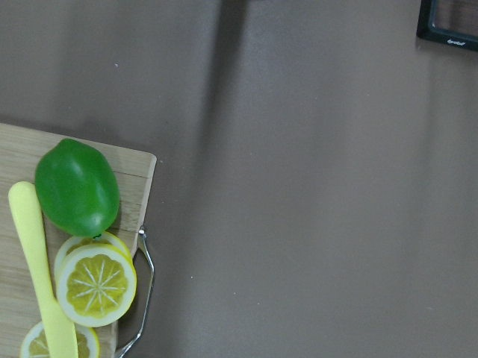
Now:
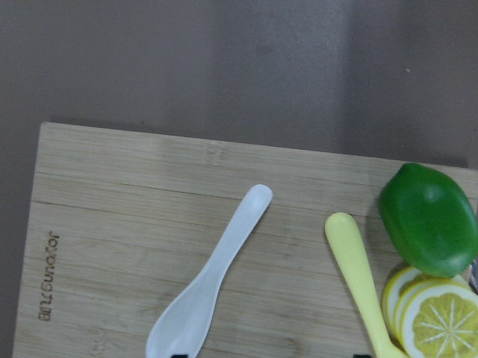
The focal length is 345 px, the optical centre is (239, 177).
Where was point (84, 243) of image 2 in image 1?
out of view
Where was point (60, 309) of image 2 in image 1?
out of view
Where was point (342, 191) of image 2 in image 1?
[33, 163]
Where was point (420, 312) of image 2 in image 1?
[74, 270]
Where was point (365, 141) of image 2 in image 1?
[72, 122]
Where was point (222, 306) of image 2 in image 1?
out of view
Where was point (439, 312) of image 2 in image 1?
[91, 270]
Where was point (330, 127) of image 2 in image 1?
[42, 107]
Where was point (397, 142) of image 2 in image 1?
[100, 126]
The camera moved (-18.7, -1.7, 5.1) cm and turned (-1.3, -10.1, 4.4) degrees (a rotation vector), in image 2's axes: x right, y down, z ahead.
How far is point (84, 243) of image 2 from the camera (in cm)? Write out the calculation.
Match in image 1: out of view, so can't triangulate
Depth: about 26.6 cm
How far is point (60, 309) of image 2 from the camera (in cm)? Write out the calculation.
Match in image 1: out of view, so can't triangulate
Depth: about 26.7 cm
